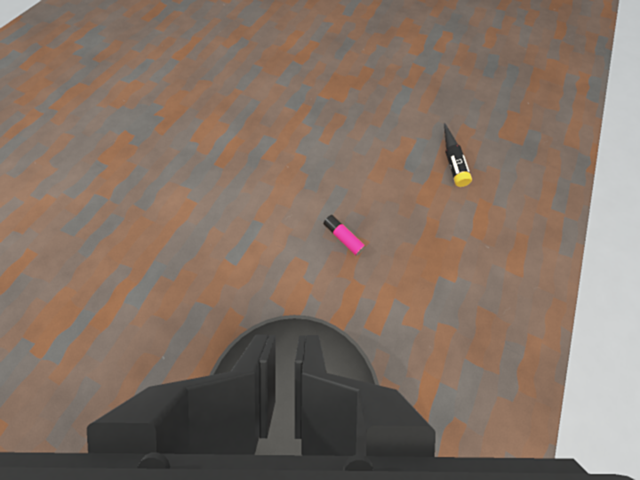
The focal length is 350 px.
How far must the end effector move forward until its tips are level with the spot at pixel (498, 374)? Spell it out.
nineteen centimetres

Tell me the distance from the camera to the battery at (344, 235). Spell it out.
thirty-six centimetres

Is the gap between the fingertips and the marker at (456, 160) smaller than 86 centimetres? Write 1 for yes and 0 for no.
1

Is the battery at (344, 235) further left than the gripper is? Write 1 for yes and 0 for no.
0

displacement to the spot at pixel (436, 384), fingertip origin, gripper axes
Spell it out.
right: eleven centimetres; down: eleven centimetres; forward: nineteen centimetres

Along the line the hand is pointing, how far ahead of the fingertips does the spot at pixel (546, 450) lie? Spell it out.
sixteen centimetres

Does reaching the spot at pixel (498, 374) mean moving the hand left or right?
right

